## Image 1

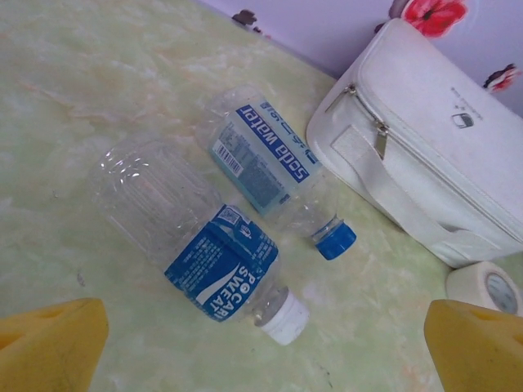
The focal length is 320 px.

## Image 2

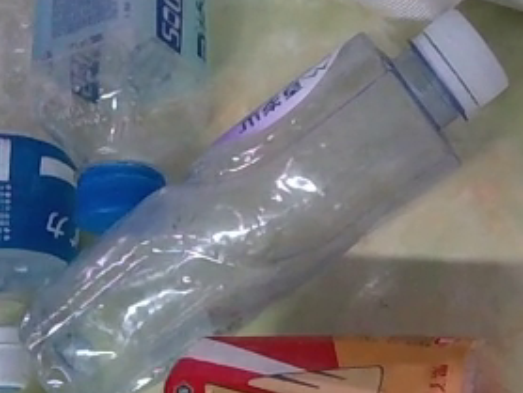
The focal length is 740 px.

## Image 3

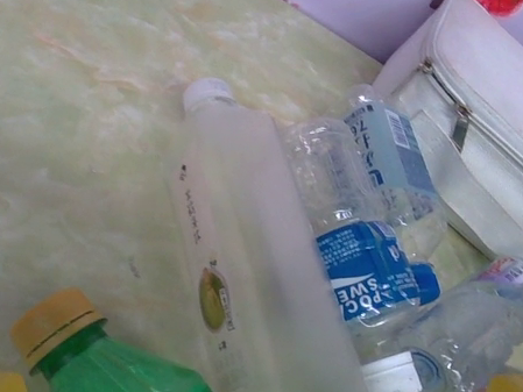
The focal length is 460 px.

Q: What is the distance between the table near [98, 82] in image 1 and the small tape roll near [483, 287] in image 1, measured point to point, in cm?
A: 40.8 cm.
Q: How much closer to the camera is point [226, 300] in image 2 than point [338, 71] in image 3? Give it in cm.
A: 21.3 cm.
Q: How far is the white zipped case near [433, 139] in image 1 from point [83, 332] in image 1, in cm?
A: 29.9 cm.
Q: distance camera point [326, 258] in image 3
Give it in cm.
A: 23.9 cm.
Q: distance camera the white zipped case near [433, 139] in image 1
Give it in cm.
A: 28.6 cm.
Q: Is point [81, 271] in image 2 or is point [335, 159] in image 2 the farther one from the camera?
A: Point [81, 271] in image 2.
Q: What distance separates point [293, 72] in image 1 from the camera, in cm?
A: 40.8 cm.
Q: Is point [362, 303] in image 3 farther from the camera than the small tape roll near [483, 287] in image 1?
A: No.
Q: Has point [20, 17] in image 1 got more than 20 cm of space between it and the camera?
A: Yes.
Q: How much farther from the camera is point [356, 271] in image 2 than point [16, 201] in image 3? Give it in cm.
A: 4.5 cm.
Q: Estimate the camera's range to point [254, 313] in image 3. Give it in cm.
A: 19.4 cm.
